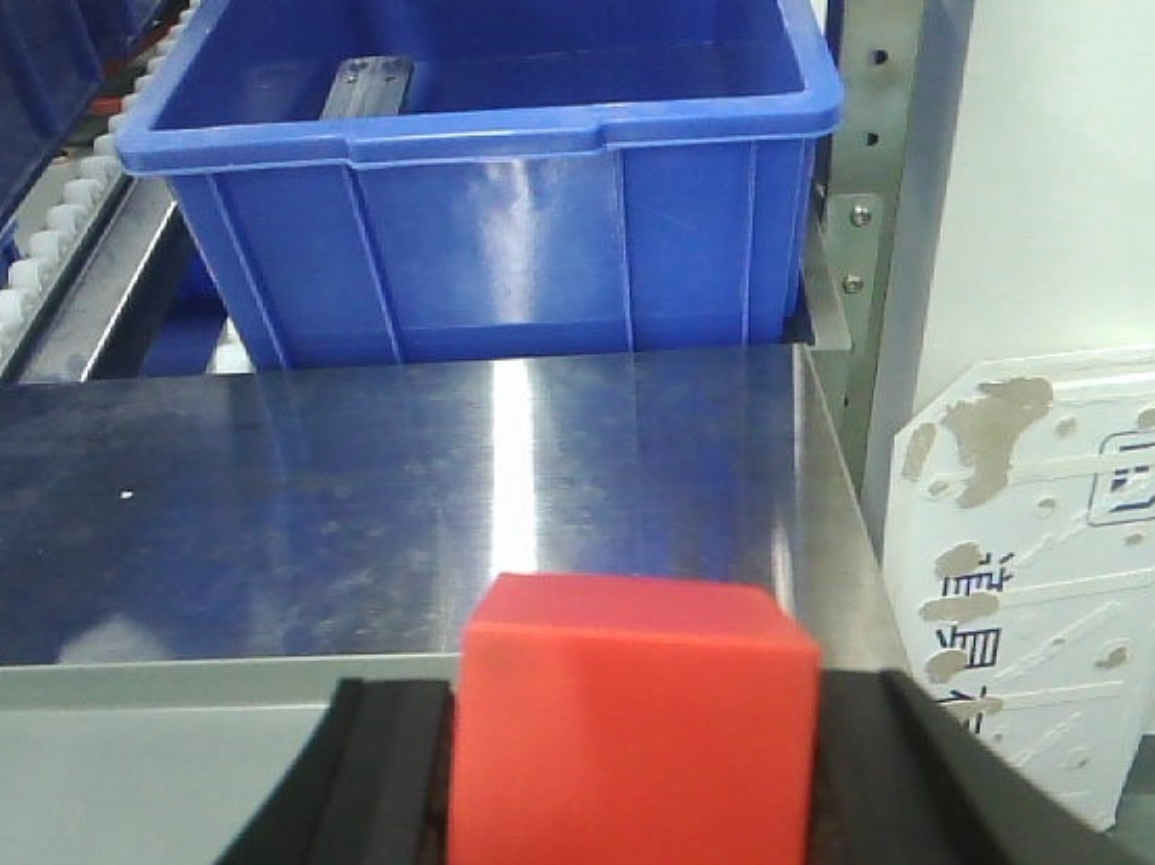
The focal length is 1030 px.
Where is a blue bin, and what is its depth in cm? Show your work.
Pixel: (584, 182)
Edge pixels: (171, 183), (807, 183)
Size in pixels = 807 - 171 = 636 px
Actual size ≈ 31.8 cm
Distance = focal length · actual size / size in pixels = 1030 · 31.8 / 636 = 51.5 cm
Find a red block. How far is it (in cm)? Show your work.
Pixel: (634, 738)
Edge pixels: (452, 767), (808, 792)
Size in pixels = √((808 - 452)² + (792 - 767)²) = 357 px
Actual size ≈ 3.2 cm
Distance = focal length · actual size / size in pixels = 1030 · 3.2 / 357 = 9.2 cm
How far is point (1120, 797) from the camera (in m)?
1.286
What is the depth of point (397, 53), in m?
0.911
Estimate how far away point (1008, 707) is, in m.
1.095
